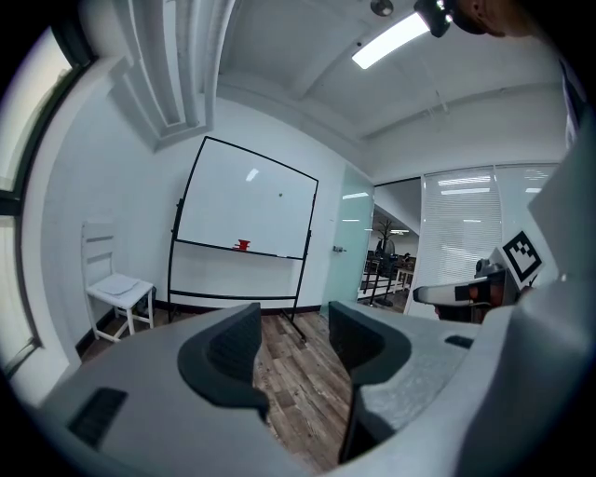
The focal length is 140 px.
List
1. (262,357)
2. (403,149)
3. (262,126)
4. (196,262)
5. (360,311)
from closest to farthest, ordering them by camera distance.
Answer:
(360,311) → (262,357) → (196,262) → (262,126) → (403,149)

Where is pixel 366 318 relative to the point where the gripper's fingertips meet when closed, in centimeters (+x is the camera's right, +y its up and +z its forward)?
(2.5, 1.3, -5.1)

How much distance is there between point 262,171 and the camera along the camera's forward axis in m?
1.218

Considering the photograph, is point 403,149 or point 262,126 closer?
point 262,126

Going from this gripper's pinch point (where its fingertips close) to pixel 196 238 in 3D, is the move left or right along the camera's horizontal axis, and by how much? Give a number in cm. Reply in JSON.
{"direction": "left", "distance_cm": 82.0}

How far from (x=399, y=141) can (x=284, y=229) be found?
9.512ft

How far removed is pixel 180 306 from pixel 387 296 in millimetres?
4022

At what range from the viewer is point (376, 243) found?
2772 millimetres

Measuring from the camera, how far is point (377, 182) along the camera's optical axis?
98.18 inches

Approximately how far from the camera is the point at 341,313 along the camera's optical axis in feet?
0.252

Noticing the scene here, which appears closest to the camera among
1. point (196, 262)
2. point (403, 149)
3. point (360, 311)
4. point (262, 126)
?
point (360, 311)

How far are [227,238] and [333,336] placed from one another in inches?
47.25

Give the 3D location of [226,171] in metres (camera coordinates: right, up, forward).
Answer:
(-0.604, 0.545, 1.063)

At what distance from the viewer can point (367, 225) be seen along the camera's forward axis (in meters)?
2.446

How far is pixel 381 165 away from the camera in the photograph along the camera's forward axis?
2.452 meters

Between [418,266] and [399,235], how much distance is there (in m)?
1.237

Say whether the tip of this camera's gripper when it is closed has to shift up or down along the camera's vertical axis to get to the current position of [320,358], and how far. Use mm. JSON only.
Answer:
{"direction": "down", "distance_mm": 1086}

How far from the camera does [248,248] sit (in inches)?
47.40

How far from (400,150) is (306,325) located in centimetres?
338.3

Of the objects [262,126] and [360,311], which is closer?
[360,311]

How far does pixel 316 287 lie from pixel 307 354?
95.8 cm

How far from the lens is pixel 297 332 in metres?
1.436

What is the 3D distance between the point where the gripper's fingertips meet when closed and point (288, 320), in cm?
172.6

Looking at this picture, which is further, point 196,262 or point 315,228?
point 315,228

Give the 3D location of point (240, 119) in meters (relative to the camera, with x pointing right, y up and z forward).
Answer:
(-0.695, 1.415, 1.354)

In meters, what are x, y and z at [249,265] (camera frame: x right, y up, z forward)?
(-0.549, -0.337, 1.517)

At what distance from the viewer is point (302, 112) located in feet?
6.368
